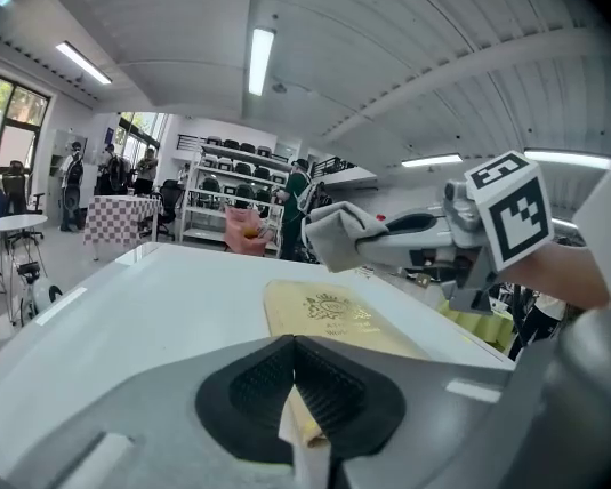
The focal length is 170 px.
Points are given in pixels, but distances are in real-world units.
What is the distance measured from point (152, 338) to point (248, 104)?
4.150 meters

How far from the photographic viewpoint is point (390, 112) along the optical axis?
2.348 m

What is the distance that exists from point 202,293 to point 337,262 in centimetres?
23.4

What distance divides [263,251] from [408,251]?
8.700 ft

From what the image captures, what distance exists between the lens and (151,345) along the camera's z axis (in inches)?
5.08

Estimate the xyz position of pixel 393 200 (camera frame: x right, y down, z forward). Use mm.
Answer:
(3000, -1507, 5526)

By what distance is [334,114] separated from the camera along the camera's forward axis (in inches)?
113.41

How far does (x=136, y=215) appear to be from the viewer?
1461 millimetres

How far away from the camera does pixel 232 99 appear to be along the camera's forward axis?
268.6 cm

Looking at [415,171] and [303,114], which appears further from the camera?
[415,171]

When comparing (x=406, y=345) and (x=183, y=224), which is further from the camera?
(x=183, y=224)

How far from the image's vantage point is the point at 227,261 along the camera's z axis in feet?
1.473

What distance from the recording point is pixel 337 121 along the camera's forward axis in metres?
3.108

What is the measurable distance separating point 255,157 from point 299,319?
3581mm

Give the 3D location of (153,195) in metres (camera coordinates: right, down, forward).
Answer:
(-2.687, -0.902, 2.392)

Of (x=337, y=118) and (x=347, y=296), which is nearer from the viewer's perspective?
(x=347, y=296)

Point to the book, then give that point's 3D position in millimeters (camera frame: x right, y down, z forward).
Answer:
(339, 314), at (48, 97, 228)

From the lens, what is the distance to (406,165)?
3168mm
